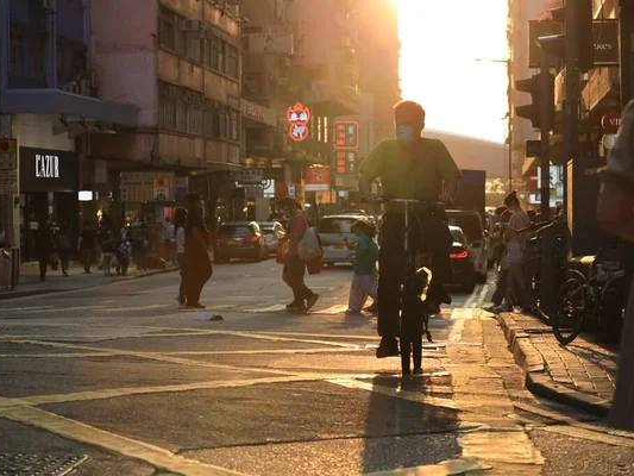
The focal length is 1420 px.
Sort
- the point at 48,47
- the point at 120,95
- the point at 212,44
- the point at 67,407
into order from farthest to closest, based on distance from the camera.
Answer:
the point at 212,44 > the point at 120,95 > the point at 48,47 > the point at 67,407

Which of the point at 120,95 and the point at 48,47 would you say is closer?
the point at 48,47

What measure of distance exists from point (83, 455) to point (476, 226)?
102ft

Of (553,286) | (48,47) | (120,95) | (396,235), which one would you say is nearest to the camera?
(396,235)

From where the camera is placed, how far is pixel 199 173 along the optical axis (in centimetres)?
6684

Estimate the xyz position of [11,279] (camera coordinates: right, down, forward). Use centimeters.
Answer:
(-671, 90, 3120)

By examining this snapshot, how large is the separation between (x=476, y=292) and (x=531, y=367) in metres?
20.2

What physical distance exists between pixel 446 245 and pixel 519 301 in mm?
12887

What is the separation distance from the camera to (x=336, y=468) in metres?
6.45

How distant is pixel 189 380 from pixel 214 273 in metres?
33.0

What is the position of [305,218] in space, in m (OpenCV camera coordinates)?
(-0.19, -0.31, 22.80)

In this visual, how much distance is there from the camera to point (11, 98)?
4203cm

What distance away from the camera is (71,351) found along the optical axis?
12.0 metres

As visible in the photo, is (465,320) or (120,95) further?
(120,95)

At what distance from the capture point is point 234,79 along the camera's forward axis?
72.5m

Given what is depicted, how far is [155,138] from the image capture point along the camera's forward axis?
56.3 metres

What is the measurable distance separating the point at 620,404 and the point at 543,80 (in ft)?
48.2

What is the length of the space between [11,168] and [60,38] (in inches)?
750

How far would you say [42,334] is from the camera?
14161mm

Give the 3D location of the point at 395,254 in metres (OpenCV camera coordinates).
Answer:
(0.58, 0.12, 10.60)

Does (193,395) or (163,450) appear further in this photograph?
(193,395)

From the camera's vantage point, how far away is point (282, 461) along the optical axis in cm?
660

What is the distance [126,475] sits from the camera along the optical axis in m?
6.09
